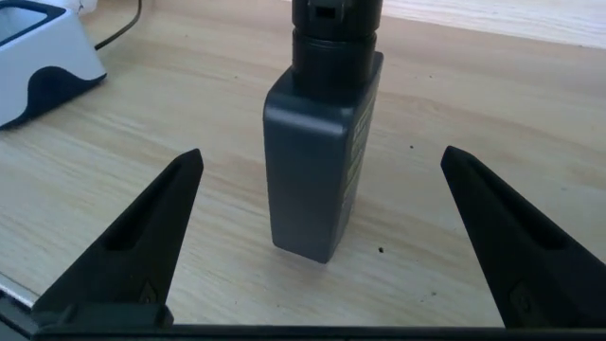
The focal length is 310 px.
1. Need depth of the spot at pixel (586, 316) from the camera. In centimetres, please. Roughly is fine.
6 cm.
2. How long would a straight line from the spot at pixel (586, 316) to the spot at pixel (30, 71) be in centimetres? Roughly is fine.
37 cm.
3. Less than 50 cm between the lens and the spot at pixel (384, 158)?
Yep.
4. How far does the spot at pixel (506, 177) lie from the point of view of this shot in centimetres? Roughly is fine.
24 cm.
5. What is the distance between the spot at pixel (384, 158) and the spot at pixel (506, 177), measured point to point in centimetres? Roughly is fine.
9 cm.
